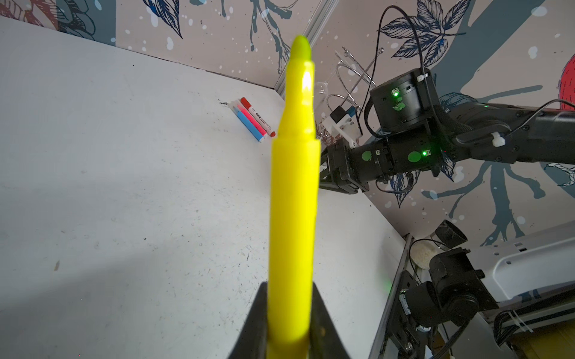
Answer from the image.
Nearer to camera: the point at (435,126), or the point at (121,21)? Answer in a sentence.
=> The nearer one is the point at (435,126).
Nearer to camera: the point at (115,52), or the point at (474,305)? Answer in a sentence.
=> The nearer one is the point at (474,305).
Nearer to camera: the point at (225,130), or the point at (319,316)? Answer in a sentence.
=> The nearer one is the point at (319,316).
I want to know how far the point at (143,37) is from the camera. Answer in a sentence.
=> That's 485 mm.
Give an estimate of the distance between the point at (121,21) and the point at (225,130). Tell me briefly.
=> About 315 mm, straight-line.
